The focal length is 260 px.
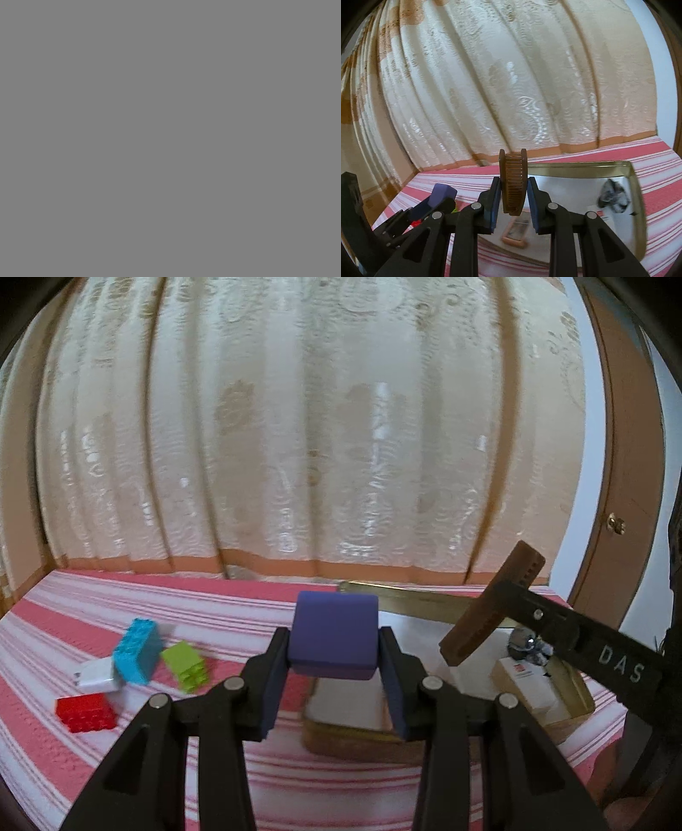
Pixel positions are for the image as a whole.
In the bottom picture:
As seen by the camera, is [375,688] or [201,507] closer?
[375,688]

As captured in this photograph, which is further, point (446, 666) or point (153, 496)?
point (153, 496)

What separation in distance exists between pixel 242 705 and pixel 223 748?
21 mm

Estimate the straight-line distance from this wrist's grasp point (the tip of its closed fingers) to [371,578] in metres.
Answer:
0.301

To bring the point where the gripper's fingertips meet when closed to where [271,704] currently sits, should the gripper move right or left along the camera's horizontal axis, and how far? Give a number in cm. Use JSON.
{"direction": "left", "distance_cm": 2.1}

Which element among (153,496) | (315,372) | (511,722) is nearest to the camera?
(511,722)

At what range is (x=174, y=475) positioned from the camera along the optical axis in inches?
11.74

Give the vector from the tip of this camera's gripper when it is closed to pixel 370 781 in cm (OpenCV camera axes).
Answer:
(2.8, 12.8, 1.9)

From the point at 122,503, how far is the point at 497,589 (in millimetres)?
492

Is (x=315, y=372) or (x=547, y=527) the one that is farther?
(x=547, y=527)

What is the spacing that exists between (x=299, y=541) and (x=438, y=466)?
23.8 cm

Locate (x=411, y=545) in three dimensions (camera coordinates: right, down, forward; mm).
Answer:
(124, -38, 401)

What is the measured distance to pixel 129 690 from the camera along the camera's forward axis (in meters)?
0.183

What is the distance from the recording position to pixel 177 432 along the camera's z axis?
0.268 metres

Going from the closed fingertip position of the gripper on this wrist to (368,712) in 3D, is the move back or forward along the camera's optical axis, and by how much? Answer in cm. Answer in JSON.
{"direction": "forward", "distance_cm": 7.6}

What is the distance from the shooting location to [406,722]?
0.066 meters

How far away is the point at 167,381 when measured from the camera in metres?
0.228

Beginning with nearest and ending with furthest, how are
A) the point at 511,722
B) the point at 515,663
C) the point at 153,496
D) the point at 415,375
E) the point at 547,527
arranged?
the point at 511,722
the point at 515,663
the point at 415,375
the point at 153,496
the point at 547,527

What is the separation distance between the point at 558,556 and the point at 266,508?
613mm

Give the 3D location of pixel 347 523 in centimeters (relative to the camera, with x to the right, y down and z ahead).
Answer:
(2.1, -6.6, 37.8)

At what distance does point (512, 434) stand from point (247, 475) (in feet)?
1.325

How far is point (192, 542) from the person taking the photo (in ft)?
1.175

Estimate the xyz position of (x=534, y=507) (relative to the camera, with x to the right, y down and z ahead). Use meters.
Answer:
(0.369, -0.113, 0.365)

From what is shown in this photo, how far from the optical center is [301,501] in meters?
0.348

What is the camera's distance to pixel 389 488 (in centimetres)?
34.8

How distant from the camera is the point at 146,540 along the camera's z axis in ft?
1.150

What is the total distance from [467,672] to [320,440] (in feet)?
1.142
